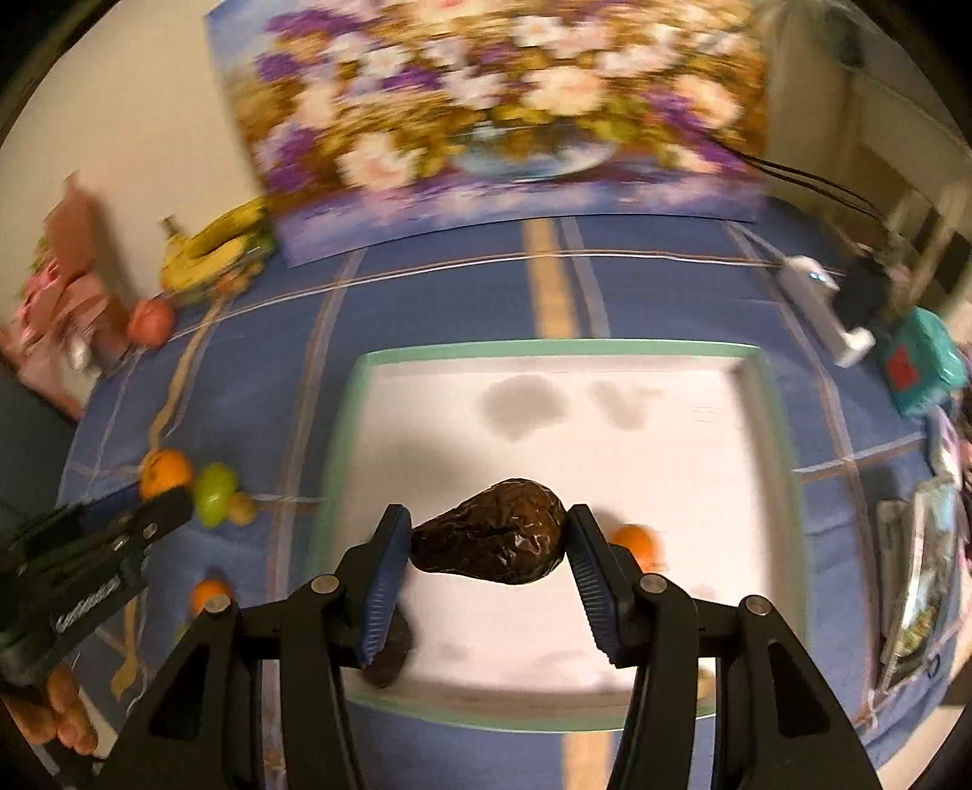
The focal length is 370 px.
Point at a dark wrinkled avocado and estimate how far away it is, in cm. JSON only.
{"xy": [504, 536], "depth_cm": 9.8}
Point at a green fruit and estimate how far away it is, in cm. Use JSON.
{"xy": [217, 481], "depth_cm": 23.2}
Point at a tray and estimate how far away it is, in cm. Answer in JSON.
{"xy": [669, 437], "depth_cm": 22.0}
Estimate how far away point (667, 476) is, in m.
0.208
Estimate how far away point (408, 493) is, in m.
0.230
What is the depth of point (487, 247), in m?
0.336
